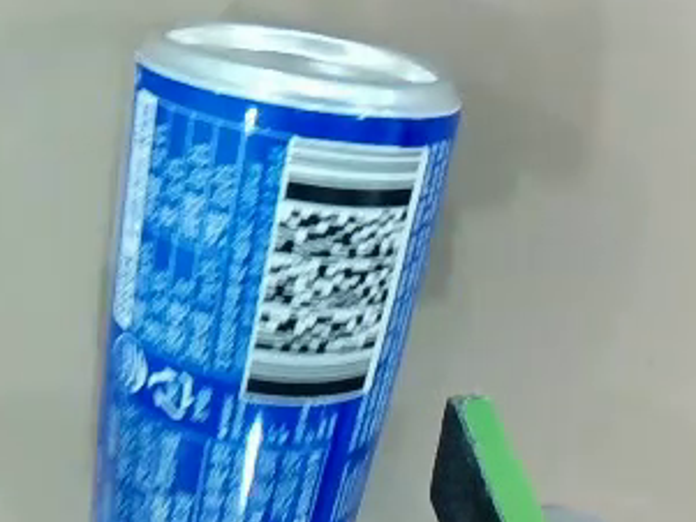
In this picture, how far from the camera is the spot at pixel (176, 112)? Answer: 11.3 centimetres
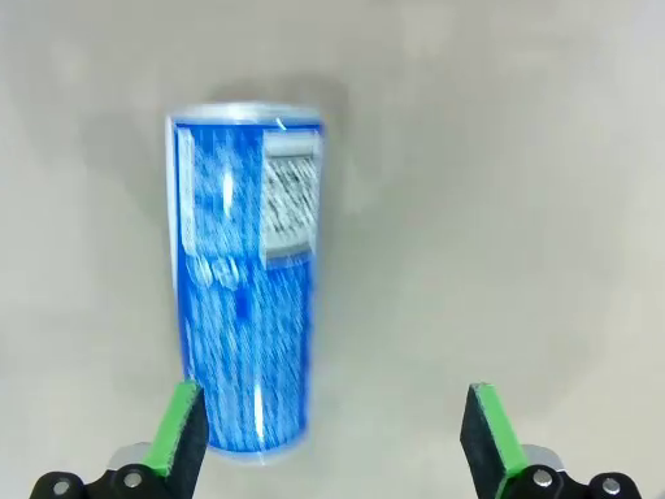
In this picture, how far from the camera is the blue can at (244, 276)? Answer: 15.6 centimetres
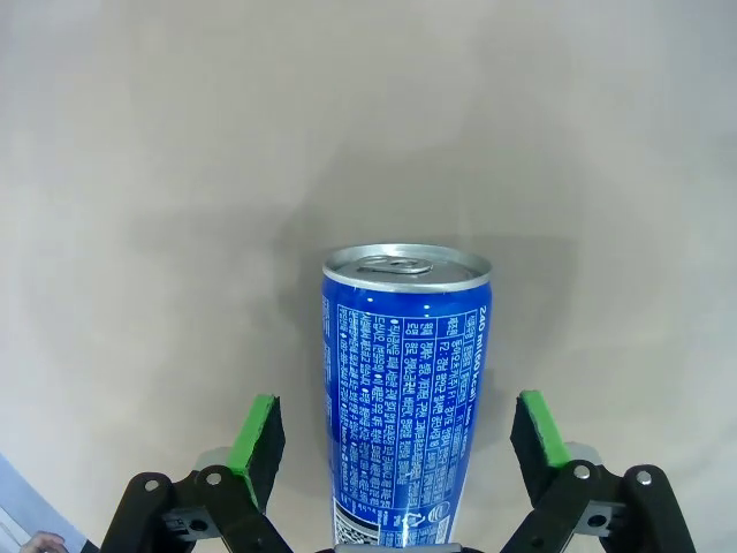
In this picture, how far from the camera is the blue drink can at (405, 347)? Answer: 10.7 centimetres
